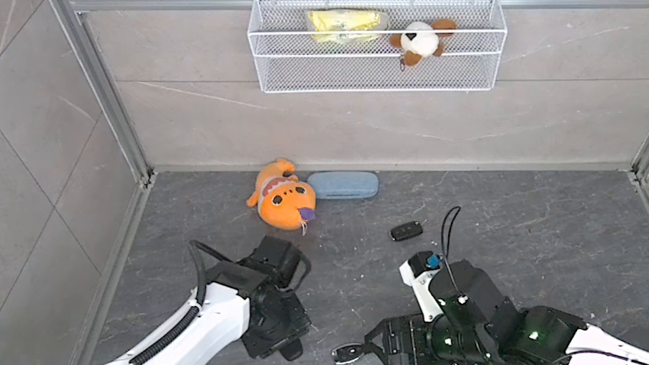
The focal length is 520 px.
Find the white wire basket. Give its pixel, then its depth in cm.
(293, 51), 89.9 cm
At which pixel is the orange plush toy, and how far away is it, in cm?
(285, 201), 106.7 cm
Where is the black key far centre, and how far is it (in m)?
(411, 230), 1.100 m
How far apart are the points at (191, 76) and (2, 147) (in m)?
0.379
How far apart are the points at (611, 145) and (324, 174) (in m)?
0.671
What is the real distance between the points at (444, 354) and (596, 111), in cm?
75.2
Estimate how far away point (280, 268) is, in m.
0.714
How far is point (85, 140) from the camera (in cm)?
104.8
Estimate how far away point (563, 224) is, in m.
1.135
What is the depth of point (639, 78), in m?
1.085
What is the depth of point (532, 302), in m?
1.011
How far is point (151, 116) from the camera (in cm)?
116.5
